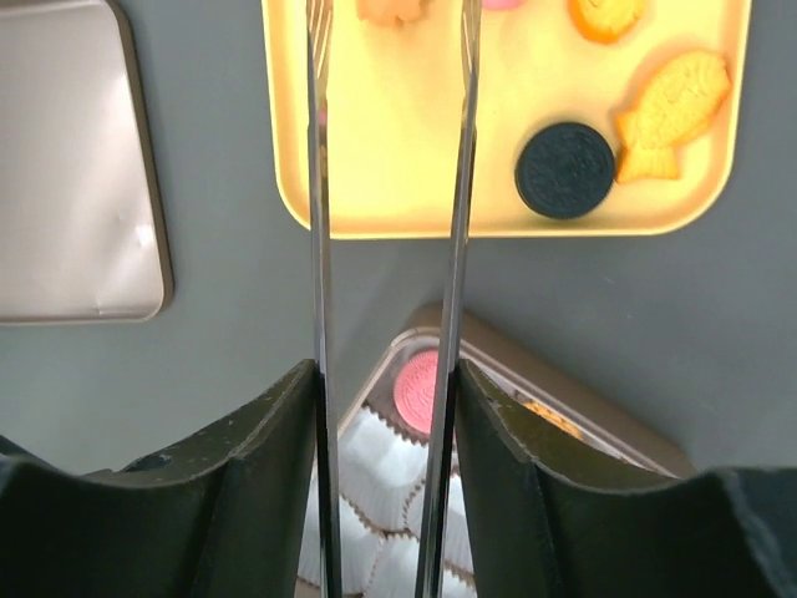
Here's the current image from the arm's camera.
- Suppose a robot drags the black cookie near (565, 165) a little to the right. Relative to the image, is that away from the centre or toward the centre?
= away from the centre
- Taking the black cookie near (565, 165) as zero, is the gripper's sideways error toward the camera's right or left?
= left
- In a list sorted by decreasing x-coordinate, would an object exactly at the image centre come before or after the orange cookie near (602, 21)?
= after
- Is nudging the orange cookie near (602, 21) to the right in the camera frame the way to close the gap between it and the gripper?
= no
